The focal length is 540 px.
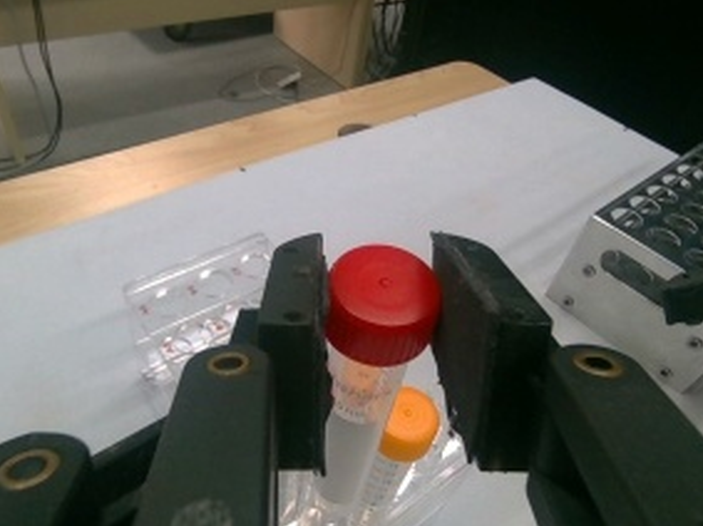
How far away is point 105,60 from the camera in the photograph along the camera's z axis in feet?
6.530

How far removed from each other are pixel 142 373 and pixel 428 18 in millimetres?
1374

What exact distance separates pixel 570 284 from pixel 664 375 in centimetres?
7.8

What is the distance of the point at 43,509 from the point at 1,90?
169.2 cm

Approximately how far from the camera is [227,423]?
5.9cm

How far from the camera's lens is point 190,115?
1.781 metres

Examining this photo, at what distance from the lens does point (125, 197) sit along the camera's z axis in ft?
1.420

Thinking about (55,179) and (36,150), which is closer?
(55,179)

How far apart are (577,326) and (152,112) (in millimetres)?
1701

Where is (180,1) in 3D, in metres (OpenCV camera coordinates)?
(-0.486, -0.741, 1.498)

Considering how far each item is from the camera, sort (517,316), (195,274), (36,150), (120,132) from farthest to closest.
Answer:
(120,132)
(36,150)
(195,274)
(517,316)

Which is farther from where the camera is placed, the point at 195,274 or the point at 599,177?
the point at 599,177

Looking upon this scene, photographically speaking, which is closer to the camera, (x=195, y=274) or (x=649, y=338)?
(x=195, y=274)

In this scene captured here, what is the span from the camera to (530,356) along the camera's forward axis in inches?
2.99

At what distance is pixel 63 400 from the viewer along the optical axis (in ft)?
0.904

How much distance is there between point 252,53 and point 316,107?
1.803 meters

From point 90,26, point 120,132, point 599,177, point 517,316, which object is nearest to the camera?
point 517,316

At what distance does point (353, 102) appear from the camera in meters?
0.596

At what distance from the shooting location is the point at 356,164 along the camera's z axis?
18.63 inches

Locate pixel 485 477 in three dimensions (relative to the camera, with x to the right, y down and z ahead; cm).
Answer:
(6.9, 11.2, 28.1)

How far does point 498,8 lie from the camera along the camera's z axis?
123.5 cm

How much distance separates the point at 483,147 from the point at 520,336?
474 mm

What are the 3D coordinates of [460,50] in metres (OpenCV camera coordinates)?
(0.270, -0.529, 1.363)
